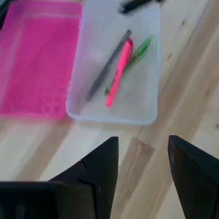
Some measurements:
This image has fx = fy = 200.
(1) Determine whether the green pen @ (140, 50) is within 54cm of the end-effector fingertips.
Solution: yep
